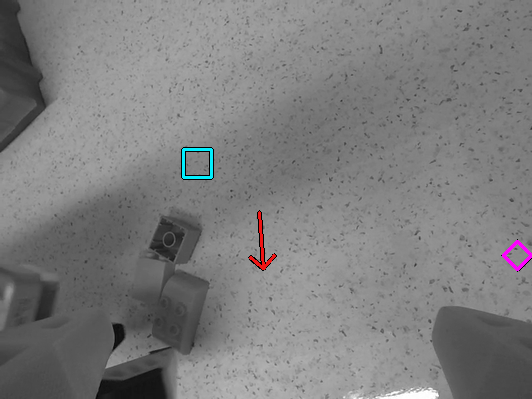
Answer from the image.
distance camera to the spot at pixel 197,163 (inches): 11.9
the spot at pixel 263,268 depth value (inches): 10.4
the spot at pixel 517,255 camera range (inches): 7.9
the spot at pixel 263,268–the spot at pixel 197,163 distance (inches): 4.6
